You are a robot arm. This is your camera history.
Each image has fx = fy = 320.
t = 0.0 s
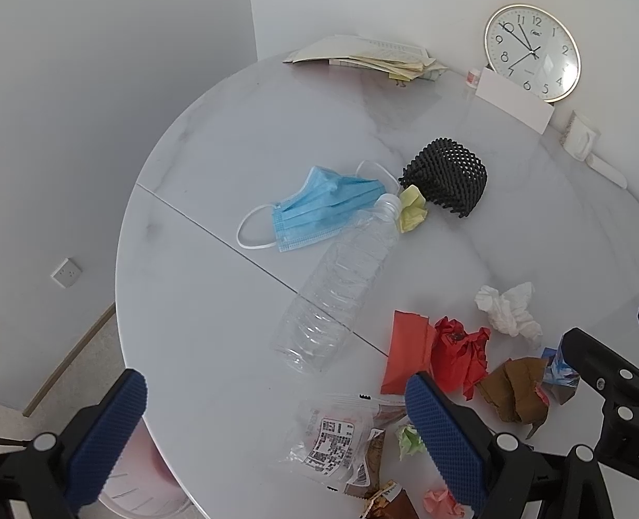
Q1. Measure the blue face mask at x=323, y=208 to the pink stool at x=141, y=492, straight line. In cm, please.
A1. 62.6 cm

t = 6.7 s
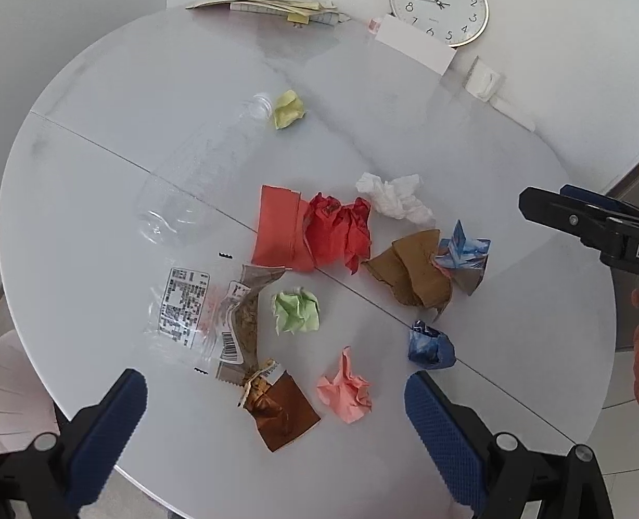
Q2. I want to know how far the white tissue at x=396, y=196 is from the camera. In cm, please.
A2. 33.3 cm

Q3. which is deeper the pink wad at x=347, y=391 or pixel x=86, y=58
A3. pixel x=86, y=58

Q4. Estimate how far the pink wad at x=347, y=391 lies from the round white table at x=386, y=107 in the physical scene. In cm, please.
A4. 43.2 cm

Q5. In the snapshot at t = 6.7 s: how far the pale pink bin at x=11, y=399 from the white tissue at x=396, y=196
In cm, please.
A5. 70.6 cm

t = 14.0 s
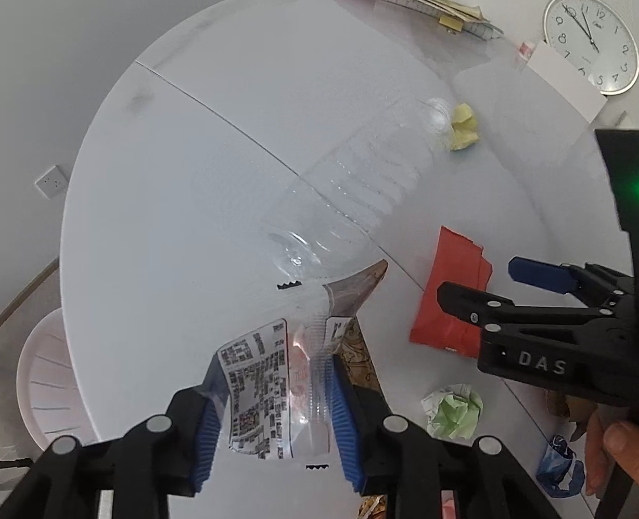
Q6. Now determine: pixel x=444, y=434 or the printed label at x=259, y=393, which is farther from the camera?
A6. pixel x=444, y=434

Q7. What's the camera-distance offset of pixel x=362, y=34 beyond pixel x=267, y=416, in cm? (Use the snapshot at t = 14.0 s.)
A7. 28.4 cm

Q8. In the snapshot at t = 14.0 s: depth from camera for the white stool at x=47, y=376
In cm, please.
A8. 35.5 cm

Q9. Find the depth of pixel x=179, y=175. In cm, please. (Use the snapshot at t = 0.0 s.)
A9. 42.9 cm

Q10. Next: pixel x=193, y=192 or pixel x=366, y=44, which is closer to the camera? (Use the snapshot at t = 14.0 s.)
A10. pixel x=193, y=192

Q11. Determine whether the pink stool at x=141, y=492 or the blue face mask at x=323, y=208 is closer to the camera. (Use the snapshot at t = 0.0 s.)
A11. the blue face mask

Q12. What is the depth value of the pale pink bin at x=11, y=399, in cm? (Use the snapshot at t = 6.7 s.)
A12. 33.1 cm

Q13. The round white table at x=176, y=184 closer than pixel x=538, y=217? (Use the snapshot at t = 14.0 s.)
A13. yes

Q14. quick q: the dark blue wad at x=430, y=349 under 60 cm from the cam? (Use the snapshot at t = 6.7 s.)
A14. yes

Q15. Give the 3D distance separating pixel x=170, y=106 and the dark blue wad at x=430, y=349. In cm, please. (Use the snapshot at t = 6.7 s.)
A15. 41.1 cm

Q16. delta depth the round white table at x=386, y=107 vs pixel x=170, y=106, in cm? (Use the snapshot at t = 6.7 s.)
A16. 12.3 cm

